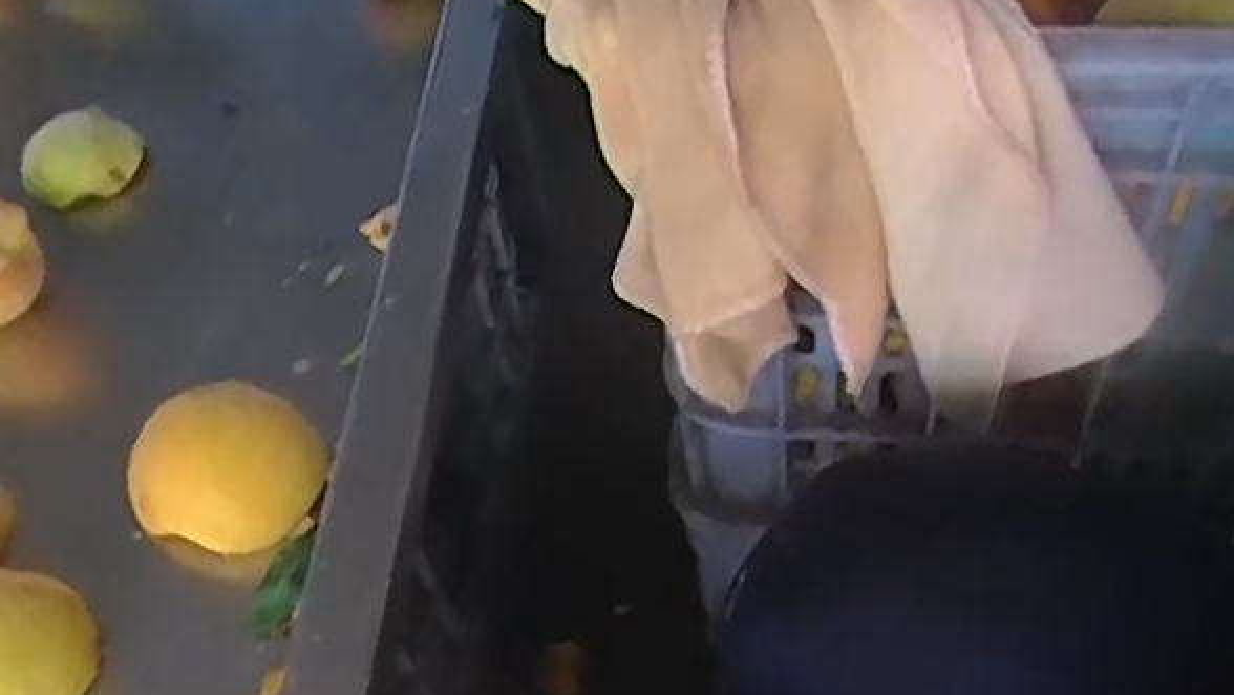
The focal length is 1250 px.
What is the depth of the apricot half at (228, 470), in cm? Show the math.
Opposite edges: (126, 466), (329, 466)
True size ≈ 7.4 cm
Size in pixels = 329 - 126 = 203 px
Depth = focal length · true size / size in pixels = 1250 · 7.4 / 203 = 45.6 cm
